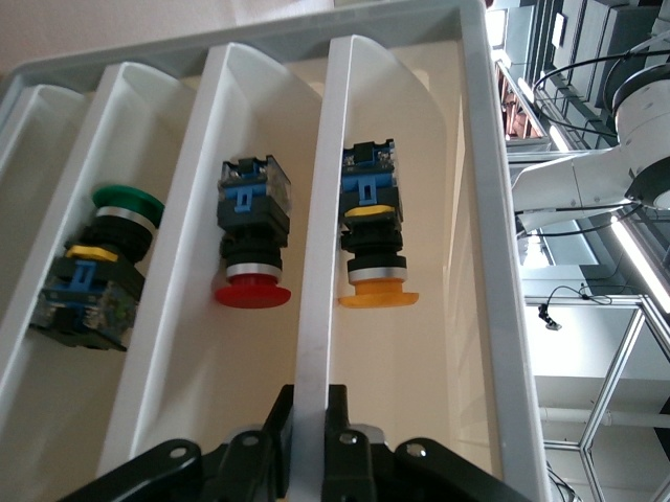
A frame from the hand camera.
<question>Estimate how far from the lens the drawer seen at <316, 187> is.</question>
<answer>Maybe 6.9 inches.</answer>
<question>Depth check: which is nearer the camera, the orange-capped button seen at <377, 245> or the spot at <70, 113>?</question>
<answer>That's the orange-capped button seen at <377, 245>.</answer>
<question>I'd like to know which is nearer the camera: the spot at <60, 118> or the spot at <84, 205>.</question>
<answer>The spot at <84, 205>, by the look of it.</answer>
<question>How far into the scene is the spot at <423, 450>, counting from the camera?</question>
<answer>Depth: 4.3 inches.</answer>
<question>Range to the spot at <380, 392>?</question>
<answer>It's roughly 13.5 inches from the lens.</answer>
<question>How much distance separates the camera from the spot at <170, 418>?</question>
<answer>It's about 6.3 inches away.</answer>
